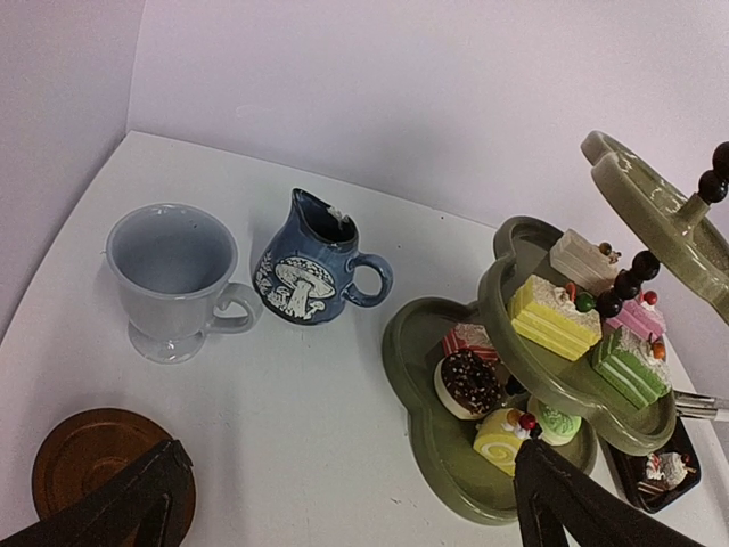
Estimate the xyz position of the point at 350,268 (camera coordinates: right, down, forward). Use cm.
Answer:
(-0.3, 0.2, 33.5)

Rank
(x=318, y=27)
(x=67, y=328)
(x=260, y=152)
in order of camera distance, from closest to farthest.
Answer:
(x=67, y=328)
(x=318, y=27)
(x=260, y=152)

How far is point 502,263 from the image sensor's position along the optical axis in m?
0.280

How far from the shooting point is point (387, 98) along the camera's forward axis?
498mm

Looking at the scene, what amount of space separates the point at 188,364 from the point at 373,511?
0.588ft

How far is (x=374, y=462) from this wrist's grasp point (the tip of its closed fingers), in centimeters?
21.2

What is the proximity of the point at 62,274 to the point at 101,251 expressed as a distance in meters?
0.046

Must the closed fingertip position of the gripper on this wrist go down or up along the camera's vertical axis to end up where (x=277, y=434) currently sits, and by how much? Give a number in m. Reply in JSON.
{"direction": "down", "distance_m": 0.072}

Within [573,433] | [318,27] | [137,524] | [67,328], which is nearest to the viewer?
[137,524]

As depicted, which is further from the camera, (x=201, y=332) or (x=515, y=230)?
(x=515, y=230)

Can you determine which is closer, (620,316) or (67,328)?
(67,328)

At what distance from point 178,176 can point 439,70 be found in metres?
0.366

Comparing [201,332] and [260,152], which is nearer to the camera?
[201,332]

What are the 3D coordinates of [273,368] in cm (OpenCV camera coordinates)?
(-6.5, 8.4, 30.8)

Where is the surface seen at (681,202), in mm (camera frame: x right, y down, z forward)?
(301, -59, 265)

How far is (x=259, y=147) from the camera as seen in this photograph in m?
0.528

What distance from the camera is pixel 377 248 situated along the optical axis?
0.477 meters

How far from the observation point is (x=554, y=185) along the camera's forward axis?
62.2 centimetres

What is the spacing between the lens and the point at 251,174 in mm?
487

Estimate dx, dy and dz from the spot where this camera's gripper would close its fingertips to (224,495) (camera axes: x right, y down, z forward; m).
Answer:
(-0.085, 0.100, 0.126)

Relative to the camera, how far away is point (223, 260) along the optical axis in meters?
0.252

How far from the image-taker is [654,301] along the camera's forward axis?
0.279 m

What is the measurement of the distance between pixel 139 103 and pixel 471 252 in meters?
0.525

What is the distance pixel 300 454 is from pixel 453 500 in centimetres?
12.9

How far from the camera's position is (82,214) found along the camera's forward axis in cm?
33.0

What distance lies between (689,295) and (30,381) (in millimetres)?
1144

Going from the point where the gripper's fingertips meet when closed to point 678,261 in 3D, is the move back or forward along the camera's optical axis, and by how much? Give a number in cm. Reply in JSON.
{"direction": "forward", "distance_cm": 5.9}
